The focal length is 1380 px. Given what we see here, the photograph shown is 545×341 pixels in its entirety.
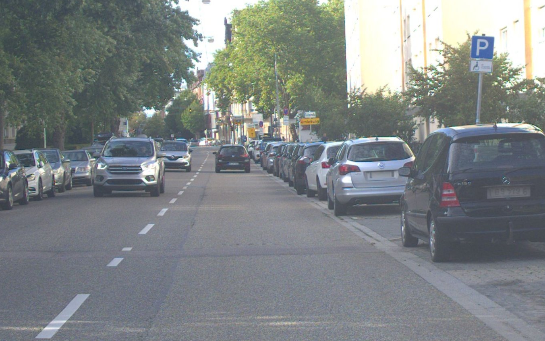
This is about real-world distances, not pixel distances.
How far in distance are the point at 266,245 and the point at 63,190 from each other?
2117cm

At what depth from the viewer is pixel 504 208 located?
615 inches

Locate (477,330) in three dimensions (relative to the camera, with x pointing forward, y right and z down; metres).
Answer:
(10.70, 1.59, 1.23)

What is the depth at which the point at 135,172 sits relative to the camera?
38.5m

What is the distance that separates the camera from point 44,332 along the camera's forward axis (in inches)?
432

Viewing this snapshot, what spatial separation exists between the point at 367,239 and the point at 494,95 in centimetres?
3091

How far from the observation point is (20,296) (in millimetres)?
13510

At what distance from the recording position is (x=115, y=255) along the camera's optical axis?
1856 cm

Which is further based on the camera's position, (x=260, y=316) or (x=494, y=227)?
(x=494, y=227)

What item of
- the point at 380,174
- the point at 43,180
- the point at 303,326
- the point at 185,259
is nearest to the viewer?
the point at 303,326

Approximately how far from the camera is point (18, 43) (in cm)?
4363

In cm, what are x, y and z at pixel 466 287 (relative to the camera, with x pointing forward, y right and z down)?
(1395, 196, 117)

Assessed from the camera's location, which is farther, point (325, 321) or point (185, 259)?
point (185, 259)

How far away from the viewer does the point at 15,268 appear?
16571 mm

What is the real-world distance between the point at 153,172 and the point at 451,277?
2424cm

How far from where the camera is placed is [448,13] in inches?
2735

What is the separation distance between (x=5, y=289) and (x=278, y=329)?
421 centimetres

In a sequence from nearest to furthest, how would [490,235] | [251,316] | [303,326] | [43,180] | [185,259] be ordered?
[303,326] < [251,316] < [490,235] < [185,259] < [43,180]

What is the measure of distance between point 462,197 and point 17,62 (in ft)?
124

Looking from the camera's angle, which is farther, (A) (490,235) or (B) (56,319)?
(A) (490,235)

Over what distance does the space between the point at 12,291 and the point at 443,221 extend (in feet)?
16.3

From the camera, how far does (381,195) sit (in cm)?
2601

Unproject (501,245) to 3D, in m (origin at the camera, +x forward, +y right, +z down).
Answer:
(15.70, 2.60, 0.85)
